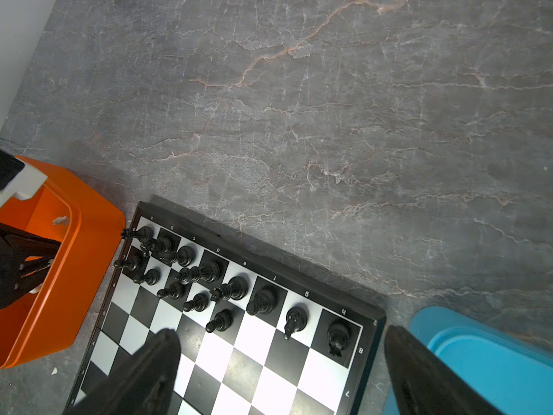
- Which is nearer to the camera, would you say: point (519, 270) or point (364, 98)? Use a full sentence.
- Comparing point (519, 270) with point (364, 98), the nearer to the camera is point (519, 270).
- Is point (174, 228) more in the foreground than the flat black-and-silver chequered board at (254, 334)? True or false?
- false
- Tell me how far it is between point (385, 190) and the flat black-and-silver chequered board at (254, 334). A rough figure will do. Use a full sentence.
- The segment joining point (385, 190) and the flat black-and-silver chequered board at (254, 334) has a length of 17 cm.
- Please determine how far apart point (519, 270) and point (364, 98) are. A rough figure will do. Use a full sentence.
- Between point (519, 270) and point (364, 98), the distance is 18 cm.
